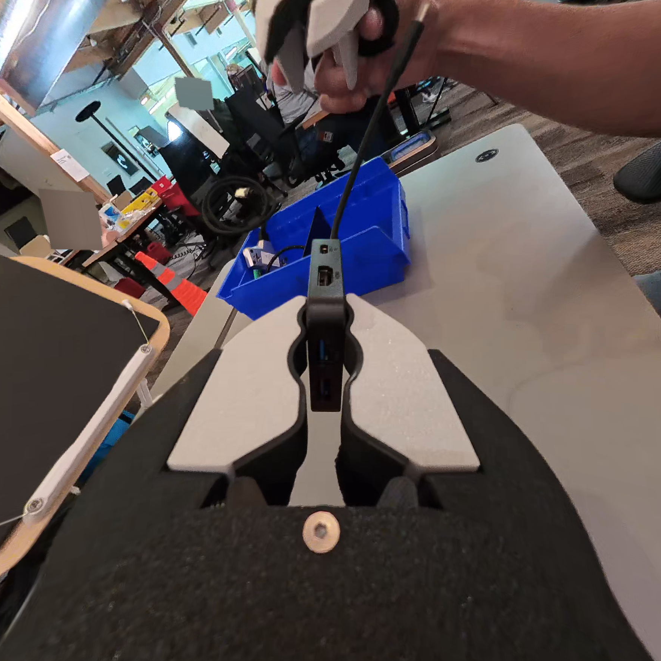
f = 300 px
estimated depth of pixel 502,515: 56 mm.
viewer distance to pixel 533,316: 293 mm.
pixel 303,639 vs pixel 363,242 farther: Pixel 363,242.
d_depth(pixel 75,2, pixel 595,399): 2970 mm.
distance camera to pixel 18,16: 2979 mm.
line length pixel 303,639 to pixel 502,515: 39 mm.
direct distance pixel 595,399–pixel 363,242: 264 mm.
